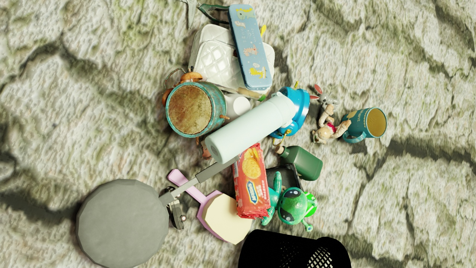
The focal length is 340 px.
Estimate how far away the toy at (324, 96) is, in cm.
94.9
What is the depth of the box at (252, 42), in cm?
74.8
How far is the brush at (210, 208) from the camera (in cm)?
76.9
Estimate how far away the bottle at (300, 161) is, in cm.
87.6
